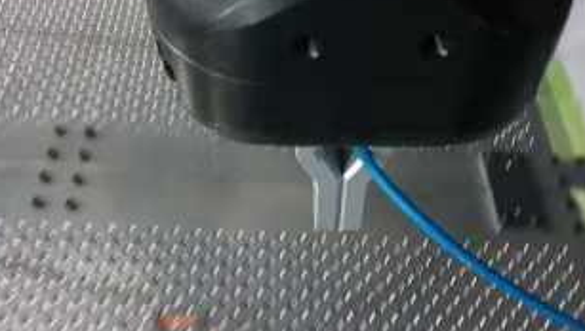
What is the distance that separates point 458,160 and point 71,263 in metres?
0.403

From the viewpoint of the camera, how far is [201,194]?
22.44 inches

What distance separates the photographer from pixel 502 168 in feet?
2.040

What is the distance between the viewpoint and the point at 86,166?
578mm

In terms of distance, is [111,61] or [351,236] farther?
[111,61]

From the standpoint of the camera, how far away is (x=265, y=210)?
0.567 meters

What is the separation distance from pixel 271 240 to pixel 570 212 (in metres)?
0.312

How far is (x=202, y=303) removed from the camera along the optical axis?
19.77 inches

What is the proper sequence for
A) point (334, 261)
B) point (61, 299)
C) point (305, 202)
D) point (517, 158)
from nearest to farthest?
point (61, 299) < point (334, 261) < point (305, 202) < point (517, 158)

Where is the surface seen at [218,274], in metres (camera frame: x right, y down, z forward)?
(-0.067, 0.099, 0.519)

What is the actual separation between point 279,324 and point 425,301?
0.445 ft

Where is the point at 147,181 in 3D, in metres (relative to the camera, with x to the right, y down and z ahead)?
(-0.144, 0.016, 0.575)

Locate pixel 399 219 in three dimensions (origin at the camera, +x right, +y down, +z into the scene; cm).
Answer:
(10.6, 5.4, 57.4)

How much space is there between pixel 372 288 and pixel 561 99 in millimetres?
361

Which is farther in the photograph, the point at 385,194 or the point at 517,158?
the point at 517,158

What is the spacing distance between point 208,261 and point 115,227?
0.094m

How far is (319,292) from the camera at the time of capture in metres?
0.518

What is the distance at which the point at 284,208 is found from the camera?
0.570 meters

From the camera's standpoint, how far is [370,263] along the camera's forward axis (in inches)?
21.29

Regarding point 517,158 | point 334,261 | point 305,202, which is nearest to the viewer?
point 334,261

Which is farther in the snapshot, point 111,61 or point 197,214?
point 111,61

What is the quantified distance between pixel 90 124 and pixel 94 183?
78 mm

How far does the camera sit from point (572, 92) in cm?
71.2
